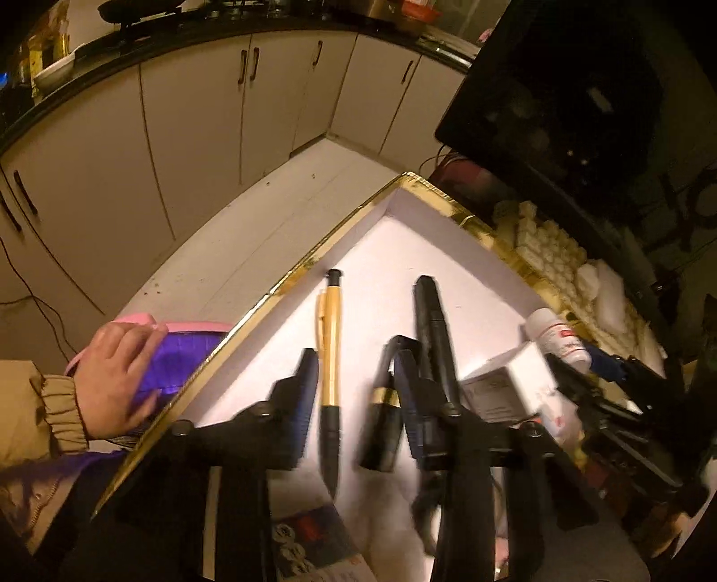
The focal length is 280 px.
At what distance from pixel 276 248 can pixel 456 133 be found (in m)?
0.913

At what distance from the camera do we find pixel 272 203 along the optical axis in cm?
113.4

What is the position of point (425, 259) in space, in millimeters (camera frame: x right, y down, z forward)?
(51, -25, 198)

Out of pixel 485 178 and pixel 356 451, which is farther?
pixel 485 178

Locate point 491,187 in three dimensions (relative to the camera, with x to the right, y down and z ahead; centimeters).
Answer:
(15.9, -12.3, 27.8)

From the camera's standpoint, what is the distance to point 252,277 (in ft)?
3.123

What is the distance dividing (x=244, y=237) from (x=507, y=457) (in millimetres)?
1100

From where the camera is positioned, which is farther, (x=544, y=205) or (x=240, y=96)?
(x=240, y=96)

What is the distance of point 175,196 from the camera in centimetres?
72.9

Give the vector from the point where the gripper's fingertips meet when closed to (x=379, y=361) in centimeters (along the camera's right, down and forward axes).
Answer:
(1.4, 0.4, 2.1)

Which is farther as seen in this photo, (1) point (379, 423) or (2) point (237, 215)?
(2) point (237, 215)

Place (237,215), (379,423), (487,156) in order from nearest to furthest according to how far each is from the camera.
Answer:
(379,423), (487,156), (237,215)

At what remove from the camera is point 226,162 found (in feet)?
2.832

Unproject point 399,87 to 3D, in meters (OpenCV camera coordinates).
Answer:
(0.223, -1.022, 1.084)

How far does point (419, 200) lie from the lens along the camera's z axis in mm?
187

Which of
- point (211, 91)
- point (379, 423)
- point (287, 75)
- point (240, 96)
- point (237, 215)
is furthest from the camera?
point (237, 215)

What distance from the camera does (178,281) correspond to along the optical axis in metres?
0.856

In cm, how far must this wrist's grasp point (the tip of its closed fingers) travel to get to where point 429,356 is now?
4.3

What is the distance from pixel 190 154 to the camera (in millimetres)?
670

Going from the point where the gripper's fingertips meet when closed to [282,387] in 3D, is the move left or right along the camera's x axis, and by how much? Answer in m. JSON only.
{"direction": "left", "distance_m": 0.026}

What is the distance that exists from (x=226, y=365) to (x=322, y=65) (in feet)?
4.385

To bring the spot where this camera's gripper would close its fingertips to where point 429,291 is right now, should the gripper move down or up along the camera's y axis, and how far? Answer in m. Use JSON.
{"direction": "up", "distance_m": 0.036}

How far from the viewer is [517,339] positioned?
0.192 meters

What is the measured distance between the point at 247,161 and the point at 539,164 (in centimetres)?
108.4

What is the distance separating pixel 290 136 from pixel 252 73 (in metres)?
0.499

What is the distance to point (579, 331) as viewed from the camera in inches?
6.89

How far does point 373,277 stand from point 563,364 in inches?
5.38
